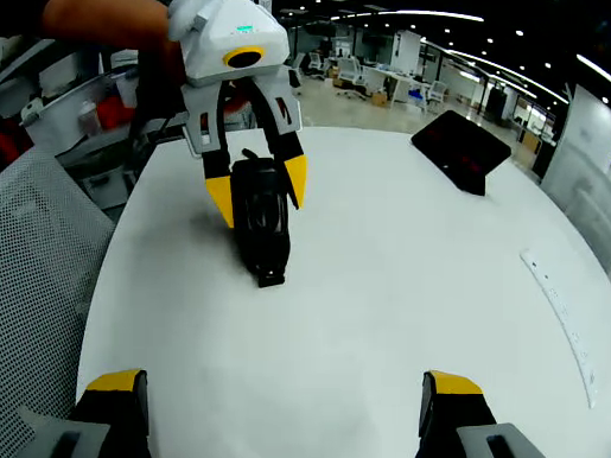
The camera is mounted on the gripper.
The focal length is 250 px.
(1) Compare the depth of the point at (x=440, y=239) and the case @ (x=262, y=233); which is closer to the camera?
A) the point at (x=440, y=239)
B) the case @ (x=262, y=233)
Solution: B
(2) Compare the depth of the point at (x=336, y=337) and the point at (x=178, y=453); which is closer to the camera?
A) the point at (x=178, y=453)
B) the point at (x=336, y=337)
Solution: A
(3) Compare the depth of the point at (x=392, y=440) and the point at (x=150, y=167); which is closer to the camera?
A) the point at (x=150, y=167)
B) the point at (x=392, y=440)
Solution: B
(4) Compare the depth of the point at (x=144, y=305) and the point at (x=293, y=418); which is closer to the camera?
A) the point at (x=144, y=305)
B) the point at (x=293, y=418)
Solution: B
